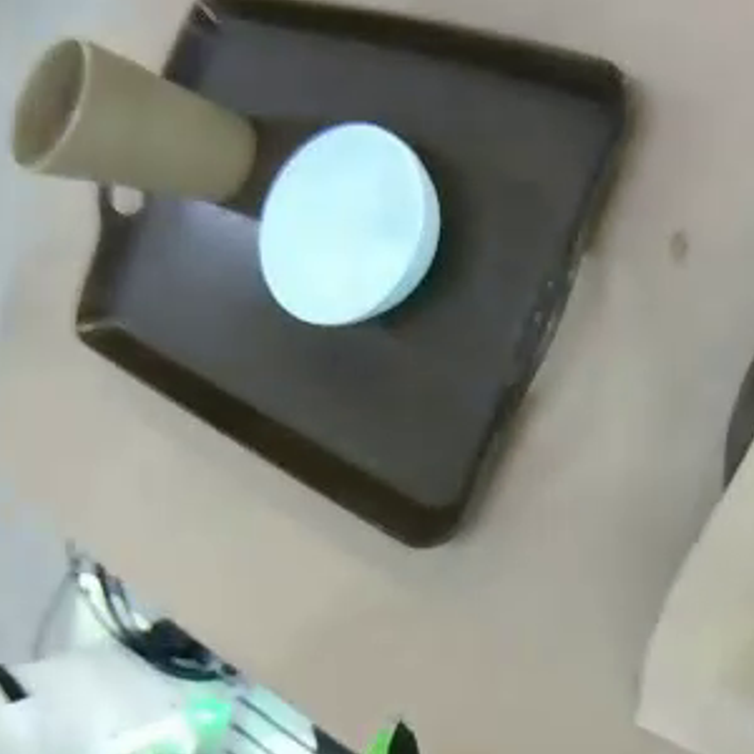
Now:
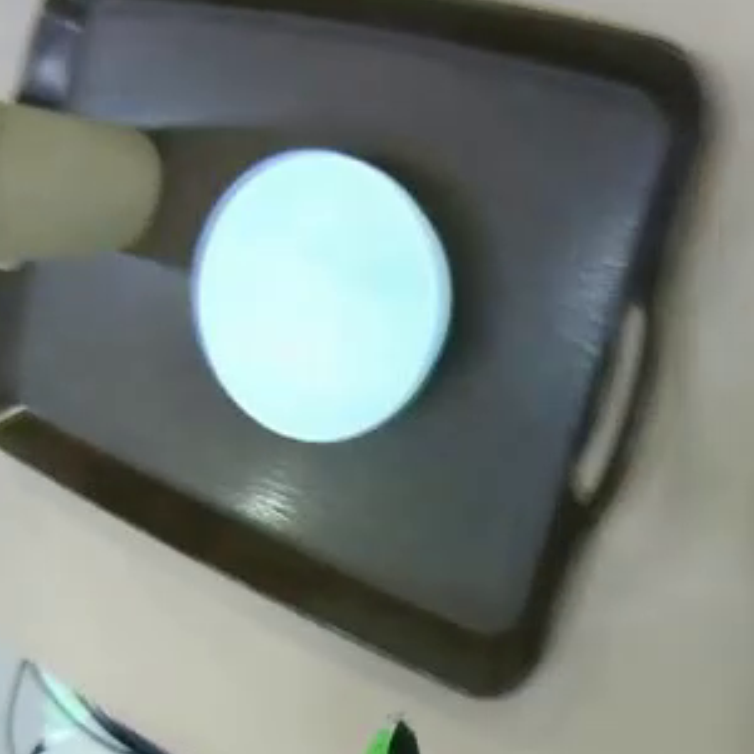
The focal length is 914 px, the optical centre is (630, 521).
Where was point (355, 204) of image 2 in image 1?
[380, 158]
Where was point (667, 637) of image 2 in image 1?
[569, 512]
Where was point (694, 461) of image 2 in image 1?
[602, 369]
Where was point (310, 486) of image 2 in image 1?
[322, 385]
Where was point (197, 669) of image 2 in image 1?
[208, 541]
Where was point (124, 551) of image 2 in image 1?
[172, 441]
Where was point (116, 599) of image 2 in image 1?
[157, 481]
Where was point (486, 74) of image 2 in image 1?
[489, 88]
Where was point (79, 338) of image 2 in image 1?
[171, 269]
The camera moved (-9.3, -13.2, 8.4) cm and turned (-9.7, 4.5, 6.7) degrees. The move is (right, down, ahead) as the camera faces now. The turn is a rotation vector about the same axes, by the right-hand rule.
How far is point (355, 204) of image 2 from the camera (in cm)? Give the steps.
Same point in image 1: (380, 158)
Lens distortion: too large to triangulate
Estimated depth ≈ 32.6 cm
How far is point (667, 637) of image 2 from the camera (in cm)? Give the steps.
Same point in image 1: (569, 512)
Lens distortion: small
Without the rotation = (569, 512) rotated by (9.7, -4.5, -6.7) degrees = (485, 367)
Parallax in y = 367 - 637 = -270 px
Pixels from centre = 367 - 521 = -154 px
Depth = (focal length · move down - pixels from centre · move ahead) / parallax = (914 · (-13.2) - (-154) · 8.4) / (-270) = (-12064.8 - (-1293.6)) / (-270) = -10771.2 / (-270) = 39.9 cm
